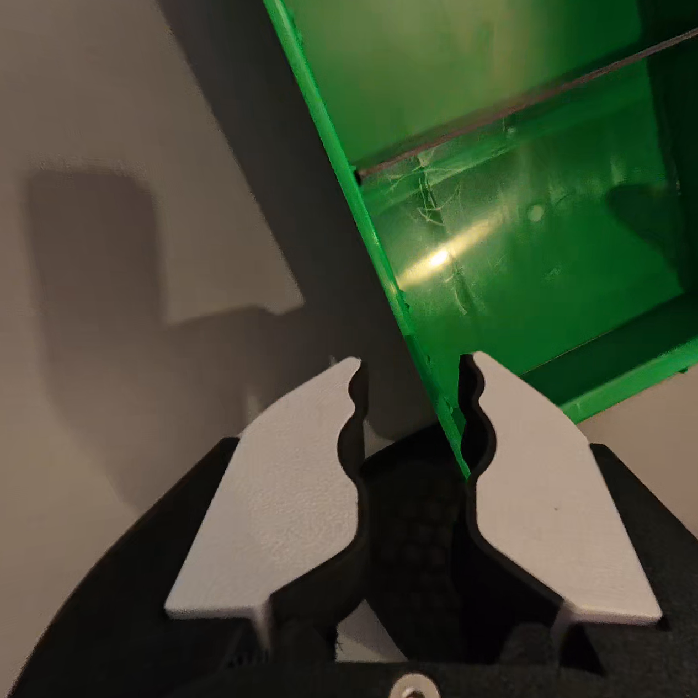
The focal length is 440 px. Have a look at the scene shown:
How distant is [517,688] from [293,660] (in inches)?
1.08

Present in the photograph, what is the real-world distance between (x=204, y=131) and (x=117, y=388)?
131mm

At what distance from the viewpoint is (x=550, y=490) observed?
2.94 inches

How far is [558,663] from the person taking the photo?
0.189 feet

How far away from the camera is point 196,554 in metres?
0.071

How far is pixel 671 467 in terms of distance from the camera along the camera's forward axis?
0.285 metres

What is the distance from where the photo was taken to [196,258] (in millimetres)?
237

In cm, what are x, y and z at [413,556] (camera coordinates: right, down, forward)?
(4.1, 12.9, 25.9)

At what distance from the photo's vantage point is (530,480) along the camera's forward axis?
0.253ft

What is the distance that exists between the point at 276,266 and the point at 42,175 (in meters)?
0.101

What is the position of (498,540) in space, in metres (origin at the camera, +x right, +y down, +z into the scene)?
(0.025, 0.031, 0.066)

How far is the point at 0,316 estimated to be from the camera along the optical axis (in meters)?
0.236

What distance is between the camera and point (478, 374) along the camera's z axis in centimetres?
11.3

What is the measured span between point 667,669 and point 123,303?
0.247 meters

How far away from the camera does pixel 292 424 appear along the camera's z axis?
10.0cm

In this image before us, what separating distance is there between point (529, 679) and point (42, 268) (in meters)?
0.255

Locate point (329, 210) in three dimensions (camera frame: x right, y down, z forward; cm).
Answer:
(-0.6, -6.8, 23.7)
